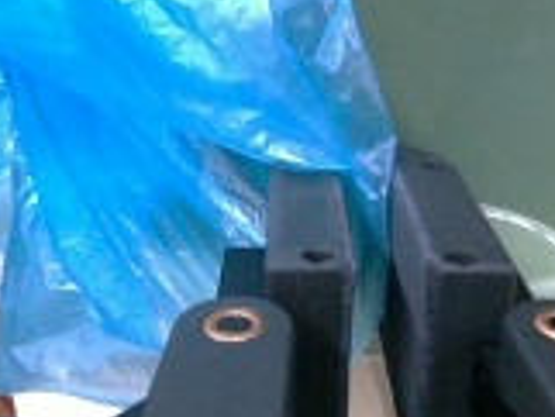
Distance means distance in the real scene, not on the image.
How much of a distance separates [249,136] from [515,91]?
0.241 meters

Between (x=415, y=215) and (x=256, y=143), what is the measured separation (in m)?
0.026

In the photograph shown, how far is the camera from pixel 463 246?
0.080 m

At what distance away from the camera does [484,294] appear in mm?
77

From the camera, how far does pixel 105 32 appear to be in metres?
0.108

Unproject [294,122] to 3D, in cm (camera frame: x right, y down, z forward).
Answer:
(0.2, -1.2, 10.2)

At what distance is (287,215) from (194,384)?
1.16 inches

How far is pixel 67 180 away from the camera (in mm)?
138

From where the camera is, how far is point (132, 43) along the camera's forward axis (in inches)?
4.18

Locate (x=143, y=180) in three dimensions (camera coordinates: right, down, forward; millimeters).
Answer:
(-23, -5, 130)

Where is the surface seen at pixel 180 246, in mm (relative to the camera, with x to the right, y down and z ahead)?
(-17, 7, 131)

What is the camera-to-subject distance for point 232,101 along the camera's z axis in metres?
0.103

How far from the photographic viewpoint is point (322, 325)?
7.8 cm

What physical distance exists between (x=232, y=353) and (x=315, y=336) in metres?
0.013

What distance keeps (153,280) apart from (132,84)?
0.134ft

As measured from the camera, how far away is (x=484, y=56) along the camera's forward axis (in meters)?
0.315

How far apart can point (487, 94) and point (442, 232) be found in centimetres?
25.8

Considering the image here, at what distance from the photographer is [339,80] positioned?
10.7 cm
